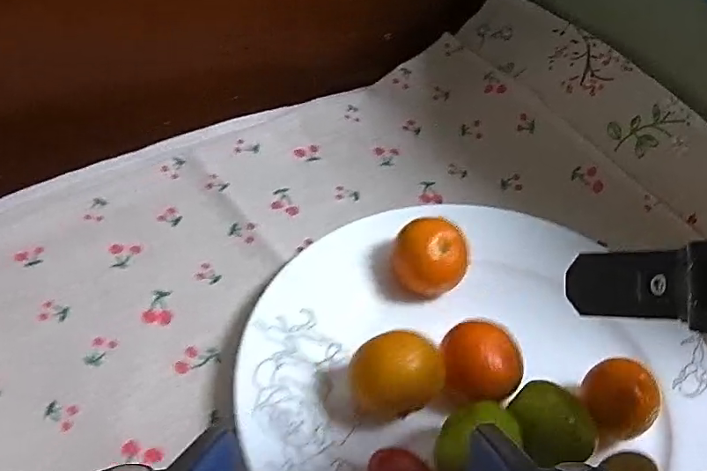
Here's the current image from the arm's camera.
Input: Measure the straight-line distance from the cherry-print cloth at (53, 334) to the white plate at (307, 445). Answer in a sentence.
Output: The 3D distance between the cherry-print cloth at (53, 334) and the white plate at (307, 445) comes to 11.5cm.
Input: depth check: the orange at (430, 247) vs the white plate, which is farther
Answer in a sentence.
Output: Seen from the camera, of the orange at (430, 247) and the white plate the further one is the orange.
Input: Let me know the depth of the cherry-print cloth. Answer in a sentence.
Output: Relative to the camera, the cherry-print cloth sits at a depth of 24.7cm.
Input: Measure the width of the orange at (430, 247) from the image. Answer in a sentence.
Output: A grasp on the orange at (430, 247) requires a jaw opening of about 3.3cm.
